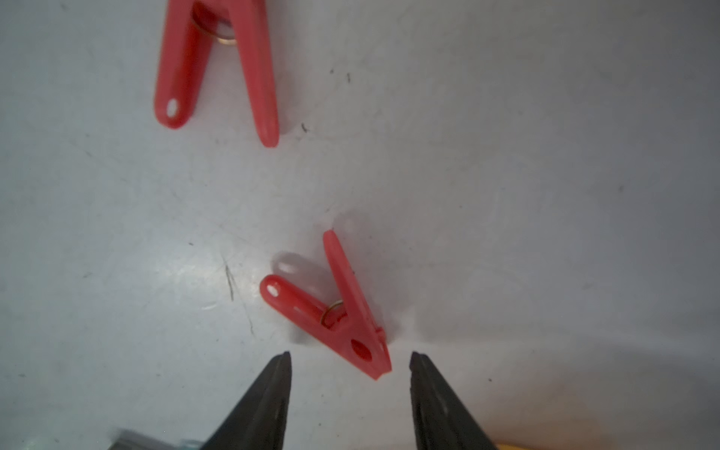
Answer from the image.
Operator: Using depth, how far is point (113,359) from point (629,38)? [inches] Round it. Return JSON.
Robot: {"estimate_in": 8}
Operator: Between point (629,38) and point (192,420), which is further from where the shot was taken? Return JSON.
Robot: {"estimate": "point (192,420)"}
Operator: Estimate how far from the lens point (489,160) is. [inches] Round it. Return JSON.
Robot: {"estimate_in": 3}
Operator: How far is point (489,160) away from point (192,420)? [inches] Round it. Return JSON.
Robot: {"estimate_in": 7}
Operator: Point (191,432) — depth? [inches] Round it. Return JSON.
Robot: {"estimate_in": 5}
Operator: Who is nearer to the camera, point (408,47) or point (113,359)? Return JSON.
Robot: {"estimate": "point (408,47)"}
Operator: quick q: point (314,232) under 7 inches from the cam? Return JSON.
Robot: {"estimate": true}
